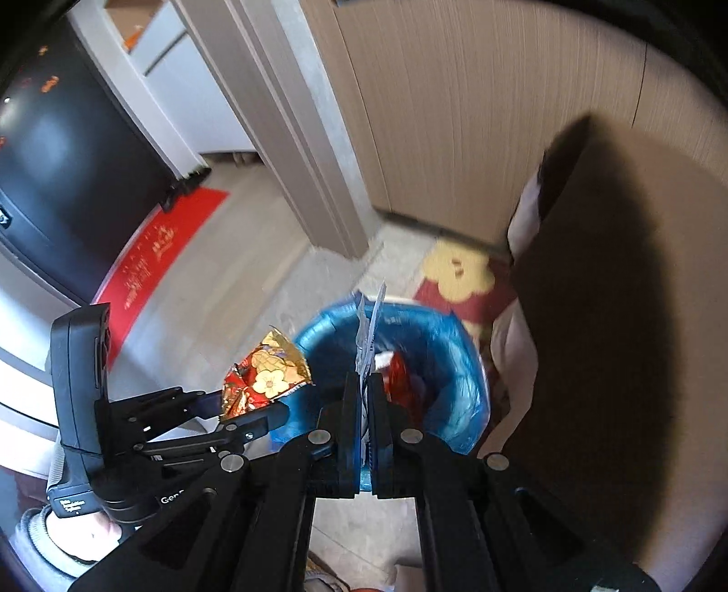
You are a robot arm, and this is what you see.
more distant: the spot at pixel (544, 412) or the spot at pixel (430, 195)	The spot at pixel (430, 195)
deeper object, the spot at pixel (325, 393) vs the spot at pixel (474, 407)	The spot at pixel (325, 393)
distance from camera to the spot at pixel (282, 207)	36 inches
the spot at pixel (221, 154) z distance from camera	53 inches
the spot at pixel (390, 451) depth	3 inches
